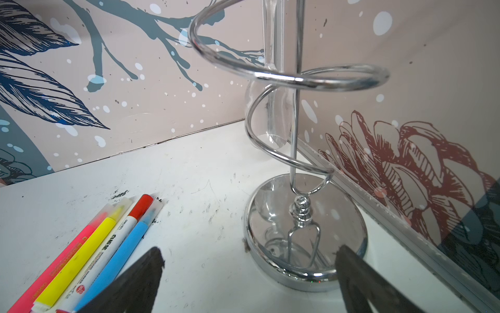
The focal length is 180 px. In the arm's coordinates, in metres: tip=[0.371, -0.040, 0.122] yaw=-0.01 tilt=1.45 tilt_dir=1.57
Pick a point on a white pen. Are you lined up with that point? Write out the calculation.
White pen: at (107, 245)
Going straight down, the gripper lands: below the image
Gap right in the image: about -0.184 m
Gap up in the image: about 0.070 m
Image right, in the arm's axes = (cos(yaw), sin(yaw)) = (cos(-0.01), sin(-0.01)) = (1.000, -0.010)
Image up, in the arm's axes = (-sin(yaw), cos(yaw)) = (0.010, 1.000)
Move = gap right * image right + gap up * image up = -0.184 * (1.000, -0.010) + 0.070 * (0.010, 1.000) = (-0.183, 0.072) m
Goal = tip + move = (0.371, -0.040) + (-0.183, 0.072) = (0.188, 0.032) m
Length of the move = sqrt((-0.183)^2 + 0.072^2) = 0.197 m
Lined up (within 0.02 m)? 0.197 >= 0.02, so no
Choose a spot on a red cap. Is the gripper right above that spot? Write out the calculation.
Red cap: at (141, 206)
Going straight down, the gripper lands: below the image
Gap right in the image: about -0.170 m
Gap up in the image: about 0.127 m
Image right, in the arm's axes = (cos(yaw), sin(yaw)) = (cos(-0.01), sin(-0.01)) = (1.000, -0.010)
Image up, in the arm's axes = (-sin(yaw), cos(yaw)) = (0.010, 1.000)
Move = gap right * image right + gap up * image up = -0.170 * (1.000, -0.010) + 0.127 * (0.010, 1.000) = (-0.169, 0.129) m
Goal = tip + move = (0.371, -0.040) + (-0.169, 0.129) = (0.202, 0.089) m
Length of the move = sqrt((-0.169)^2 + 0.129^2) = 0.213 m
Lined up (within 0.02 m)? 0.213 >= 0.02, so no
